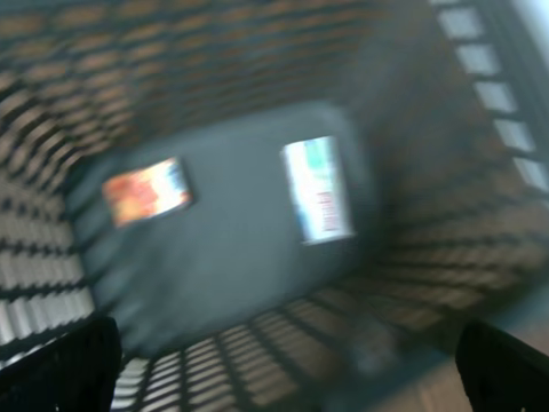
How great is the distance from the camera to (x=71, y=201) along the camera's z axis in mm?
411

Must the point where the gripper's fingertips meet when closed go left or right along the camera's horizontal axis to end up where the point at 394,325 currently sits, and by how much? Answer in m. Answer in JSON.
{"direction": "right", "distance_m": 0.081}

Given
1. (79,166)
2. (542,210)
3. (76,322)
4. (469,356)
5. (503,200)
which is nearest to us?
(469,356)

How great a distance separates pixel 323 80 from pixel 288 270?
23.7 cm

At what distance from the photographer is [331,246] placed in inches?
18.21

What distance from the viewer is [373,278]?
39.1cm

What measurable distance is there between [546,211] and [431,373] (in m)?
0.17

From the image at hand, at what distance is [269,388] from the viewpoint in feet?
0.75

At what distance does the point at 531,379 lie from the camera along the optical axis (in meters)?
0.07

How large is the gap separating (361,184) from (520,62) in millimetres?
252

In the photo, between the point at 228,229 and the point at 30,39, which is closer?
the point at 30,39

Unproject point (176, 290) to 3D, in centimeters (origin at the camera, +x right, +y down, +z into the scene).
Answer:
(-10.8, 9.3, 41.6)

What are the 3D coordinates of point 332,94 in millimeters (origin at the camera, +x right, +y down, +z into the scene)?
(76, -147, 486)

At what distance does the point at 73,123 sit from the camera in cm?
34.9

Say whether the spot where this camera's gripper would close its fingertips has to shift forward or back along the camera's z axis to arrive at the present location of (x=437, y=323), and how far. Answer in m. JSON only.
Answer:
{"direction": "forward", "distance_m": 0.141}

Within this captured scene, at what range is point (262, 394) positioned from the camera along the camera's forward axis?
0.737 feet

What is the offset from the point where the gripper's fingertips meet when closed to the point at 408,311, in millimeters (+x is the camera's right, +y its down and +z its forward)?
(97, 45, 177)

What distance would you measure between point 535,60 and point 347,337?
0.783 feet

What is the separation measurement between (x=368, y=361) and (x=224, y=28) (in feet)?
0.90

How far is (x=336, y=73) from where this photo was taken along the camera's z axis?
44.9 cm

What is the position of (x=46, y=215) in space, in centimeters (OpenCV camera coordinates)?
(-21.7, 0.9, 35.9)

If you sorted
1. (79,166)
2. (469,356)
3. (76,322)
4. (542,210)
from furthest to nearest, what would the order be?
(79,166), (76,322), (542,210), (469,356)

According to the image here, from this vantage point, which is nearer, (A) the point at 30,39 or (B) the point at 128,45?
(A) the point at 30,39

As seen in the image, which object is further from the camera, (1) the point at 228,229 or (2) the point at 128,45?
(1) the point at 228,229

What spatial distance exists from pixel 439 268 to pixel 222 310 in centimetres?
23.4

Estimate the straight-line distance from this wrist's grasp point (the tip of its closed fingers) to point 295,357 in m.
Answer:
0.18

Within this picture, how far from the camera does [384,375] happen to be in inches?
7.85
